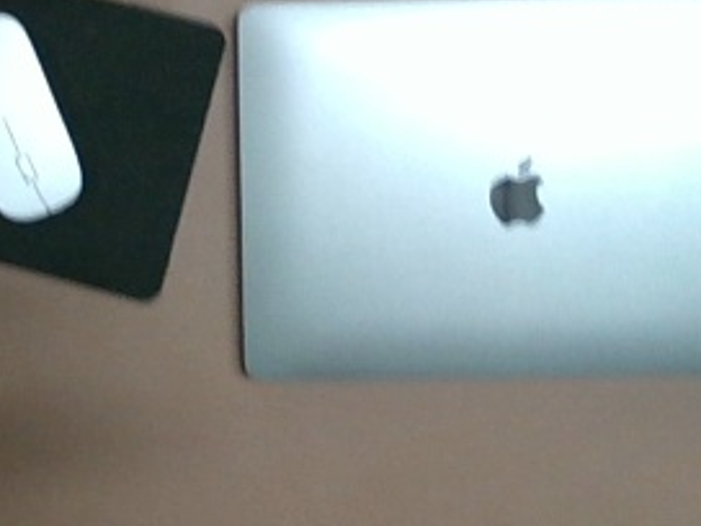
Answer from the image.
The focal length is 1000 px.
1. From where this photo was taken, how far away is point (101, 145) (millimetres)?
549 millimetres
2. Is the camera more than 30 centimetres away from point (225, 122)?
Yes
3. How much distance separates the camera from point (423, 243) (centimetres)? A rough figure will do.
57 centimetres
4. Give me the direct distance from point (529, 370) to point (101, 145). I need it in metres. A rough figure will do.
0.27 metres
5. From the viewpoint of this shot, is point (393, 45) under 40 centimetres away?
No
